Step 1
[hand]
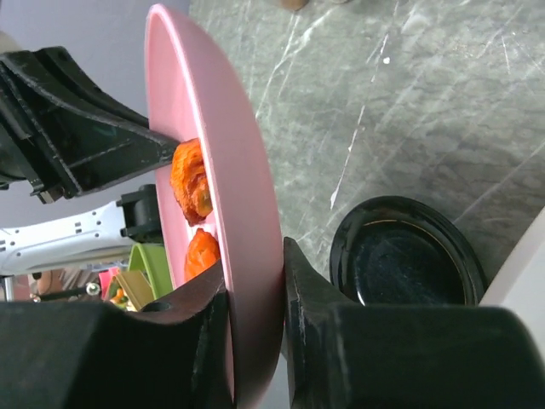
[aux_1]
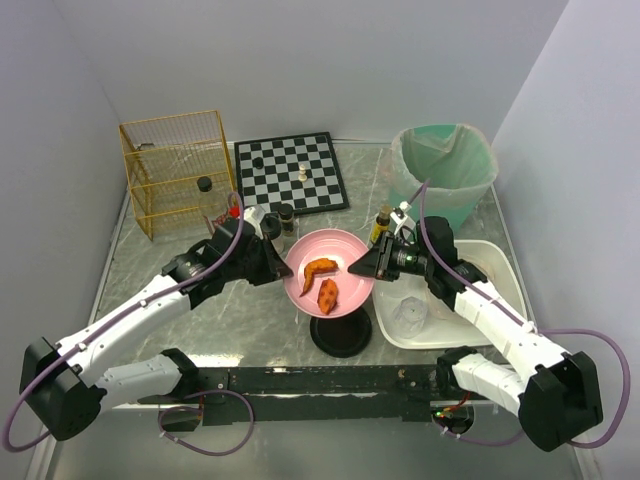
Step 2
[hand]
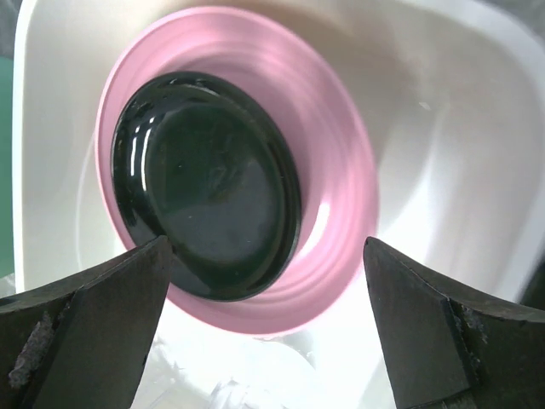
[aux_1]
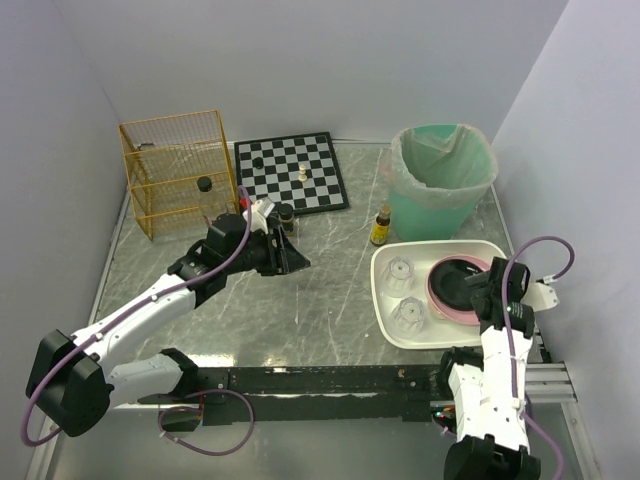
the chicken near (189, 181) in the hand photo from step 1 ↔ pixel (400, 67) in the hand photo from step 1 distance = 8 in.
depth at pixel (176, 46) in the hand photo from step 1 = 4 in.
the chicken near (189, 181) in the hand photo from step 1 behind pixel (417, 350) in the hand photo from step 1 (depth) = 5 in.
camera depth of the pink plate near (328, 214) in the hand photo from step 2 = 8 in.
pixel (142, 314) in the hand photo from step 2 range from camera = 5 in.
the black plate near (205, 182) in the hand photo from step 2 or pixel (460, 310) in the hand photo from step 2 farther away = The black plate near (205, 182) in the hand photo from step 2.
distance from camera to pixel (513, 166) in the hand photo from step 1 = 8 in.
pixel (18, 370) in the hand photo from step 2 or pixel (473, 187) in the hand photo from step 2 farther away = Pixel (473, 187) in the hand photo from step 2.
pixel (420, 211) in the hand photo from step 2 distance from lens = 8 in.
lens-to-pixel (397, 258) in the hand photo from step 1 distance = 11 in.
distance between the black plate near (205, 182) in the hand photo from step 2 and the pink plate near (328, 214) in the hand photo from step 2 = 3 in.
